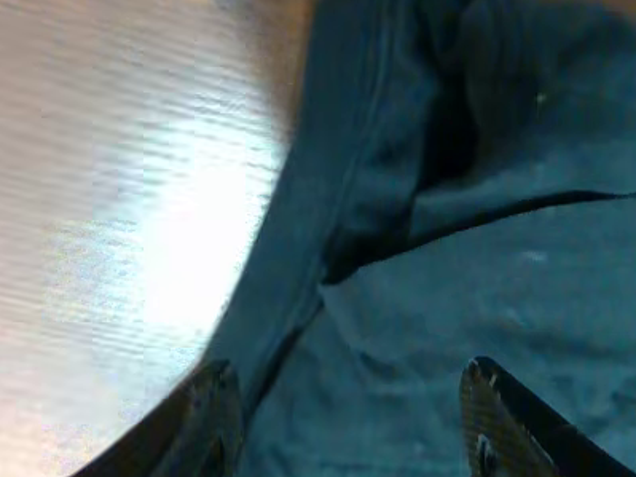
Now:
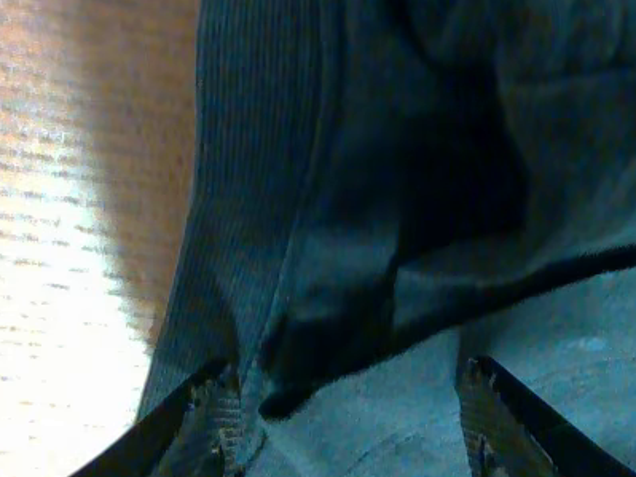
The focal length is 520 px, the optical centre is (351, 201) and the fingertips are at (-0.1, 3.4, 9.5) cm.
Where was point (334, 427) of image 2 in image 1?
[366, 297]
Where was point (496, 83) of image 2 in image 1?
[466, 85]
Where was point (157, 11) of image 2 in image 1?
[277, 24]
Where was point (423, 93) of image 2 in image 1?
[434, 84]
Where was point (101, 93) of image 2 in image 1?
[241, 72]
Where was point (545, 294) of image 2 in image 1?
[509, 218]
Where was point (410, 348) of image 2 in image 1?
[419, 247]
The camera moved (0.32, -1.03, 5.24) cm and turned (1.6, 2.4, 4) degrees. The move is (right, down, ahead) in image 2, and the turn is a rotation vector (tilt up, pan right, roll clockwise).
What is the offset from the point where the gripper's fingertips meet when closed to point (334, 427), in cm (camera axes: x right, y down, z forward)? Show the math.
In image 1: (366, 297)
Lens distortion: small
Without the rotation = (366, 297) rotated by (-1.6, -2.4, -4) degrees = (351, 311)
Shift in y = 311 − 427 = -116 px
Pixels from centre = 311 − 201 = 110 px
Depth = (focal length × move down − pixels from centre × move ahead) / shift = (520 × (-1.03) − 110 × 5.24) / (-116) = (-535.6 − 576.4) / (-116) = -1112 / (-116) = 9.6 cm
Right of the camera = (x − centre x) × depth / focal length = (334 − 351) × 9.6 / 520 = -0.3 cm
Down from the camera = (y − centre y) × depth / focal length = (427 − 201) × 9.6 / 520 = 4.2 cm
Offset = (right, down, depth) − fingertips = (-0.3, 4.2, 9.6) − (-0.1, 3.4, 9.5) = (-0.2, 0.8, 0.1) cm
Between the fingers? yes
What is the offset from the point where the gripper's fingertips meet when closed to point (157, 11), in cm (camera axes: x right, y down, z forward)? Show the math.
In image 1: (277, 24)
Lens distortion: small
Without the rotation = (277, 24) rotated by (-1.6, -2.4, -4) degrees = (244, 45)
Shift in x = 244 − 157 = 87 px
Pixels from centre = 244 − 351 = -107 px
Depth = (focal length × move right − pixels from centre × move ahead) / shift = (520 × 0.32 − (-107) × 5.24) / 87 = (166.4 − (-560.68)) / 87 = 727.08 / 87 = 8.4 cm
Right of the camera = (x − centre x) × depth / focal length = (157 − 351) × 8.4 / 520 = -3.1 cm
Down from the camera = (y − centre y) × depth / focal length = (11 − 201) × 8.4 / 520 = -3.1 cm
Offset = (right, down, depth) − fingertips = (-3.1, -3.1, 8.4) − (-0.1, 3.4, 9.5) = (-3.0, -6.5, -1.1) cm
Between the fingers? no
